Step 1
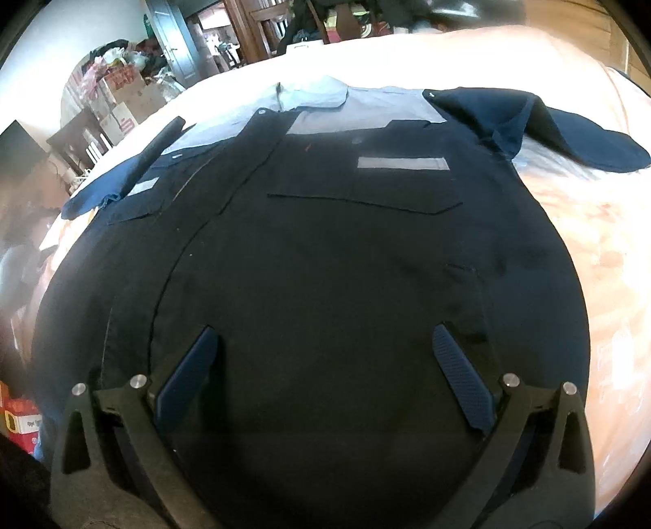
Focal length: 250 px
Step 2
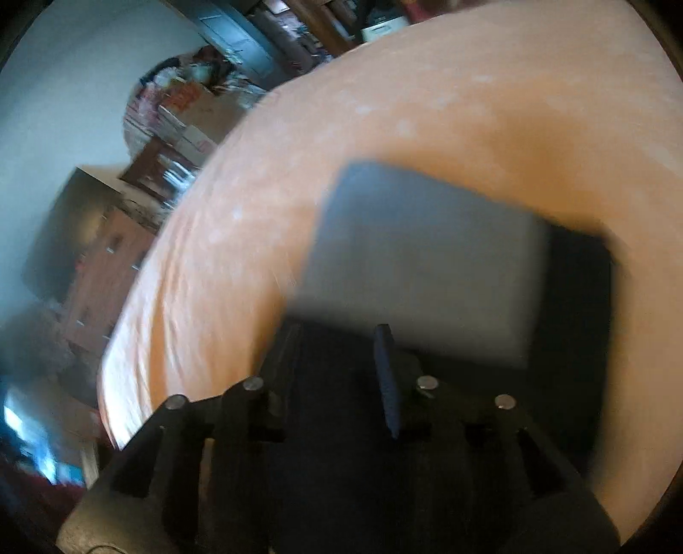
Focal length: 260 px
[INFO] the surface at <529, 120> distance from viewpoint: 0.16 m.
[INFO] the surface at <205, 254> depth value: 0.39 m.
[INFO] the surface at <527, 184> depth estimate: 0.14 m.
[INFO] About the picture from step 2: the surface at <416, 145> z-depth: 0.23 m.
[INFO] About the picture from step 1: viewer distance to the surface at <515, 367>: 0.09 m.
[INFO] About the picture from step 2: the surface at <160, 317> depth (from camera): 0.38 m.
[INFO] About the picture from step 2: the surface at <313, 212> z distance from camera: 0.27 m.
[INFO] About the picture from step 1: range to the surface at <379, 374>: 0.11 m.
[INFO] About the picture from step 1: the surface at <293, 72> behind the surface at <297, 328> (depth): 0.55 m.
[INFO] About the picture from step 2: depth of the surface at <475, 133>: 0.19 m.
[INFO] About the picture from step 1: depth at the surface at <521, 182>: 0.18 m.
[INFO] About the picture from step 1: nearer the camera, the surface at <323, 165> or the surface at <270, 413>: The surface at <270, 413>.
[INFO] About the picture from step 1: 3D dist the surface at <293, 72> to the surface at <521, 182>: 0.82 m.
